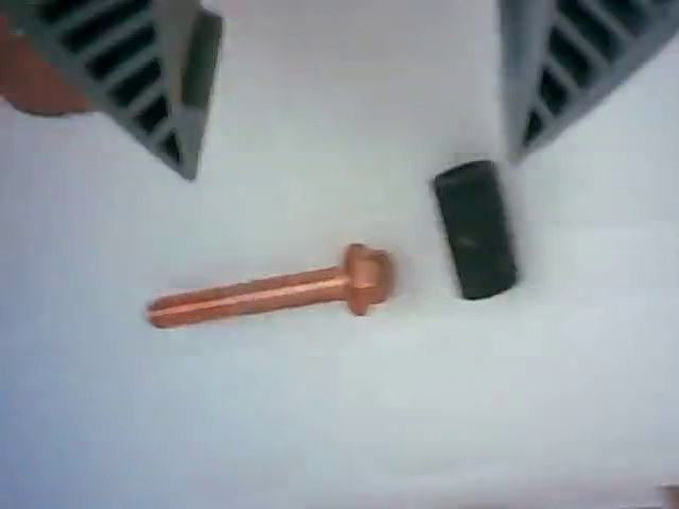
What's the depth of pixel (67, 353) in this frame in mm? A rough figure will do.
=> 231
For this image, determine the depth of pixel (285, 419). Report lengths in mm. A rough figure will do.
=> 236
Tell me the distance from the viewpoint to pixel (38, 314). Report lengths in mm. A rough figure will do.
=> 235
